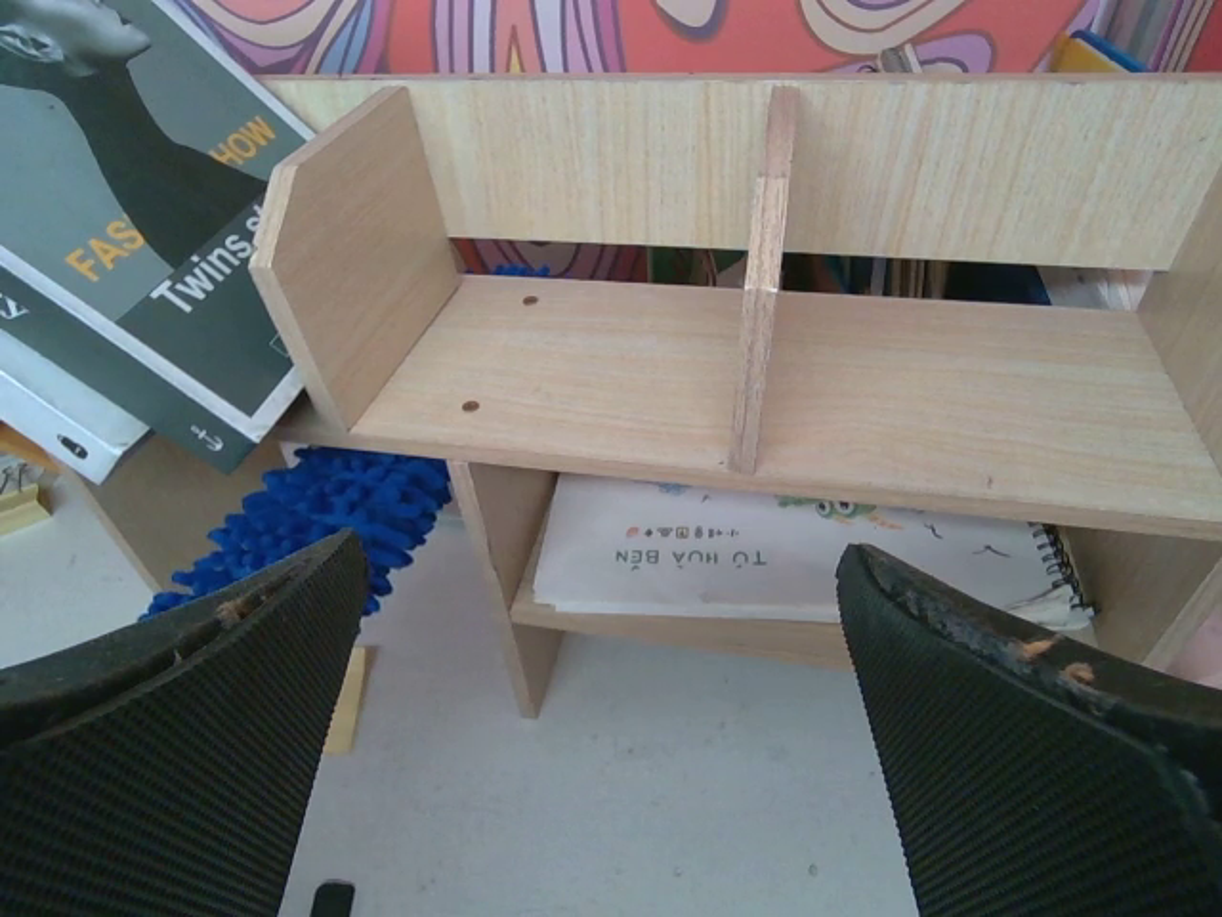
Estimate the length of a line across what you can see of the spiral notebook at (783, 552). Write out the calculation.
Physical size ~ 29.0 cm
Endpoints: (542, 543), (1071, 563)
Size in pixels = sqrt((1071 - 542)**2 + (563 - 543)**2) = 529 px
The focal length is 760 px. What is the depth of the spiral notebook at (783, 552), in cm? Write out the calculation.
Distance from the camera = focal length * physical size / size in pixels = 760 * 29.0 / 529 = 41.7 cm
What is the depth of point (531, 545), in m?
0.448
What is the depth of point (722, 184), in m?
0.369
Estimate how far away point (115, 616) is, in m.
0.597
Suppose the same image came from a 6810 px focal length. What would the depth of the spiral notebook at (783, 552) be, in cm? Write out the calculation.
Distance from the camera = focal length * physical size / size in pixels = 6810 * 29.0 / 529 = 373.3 cm
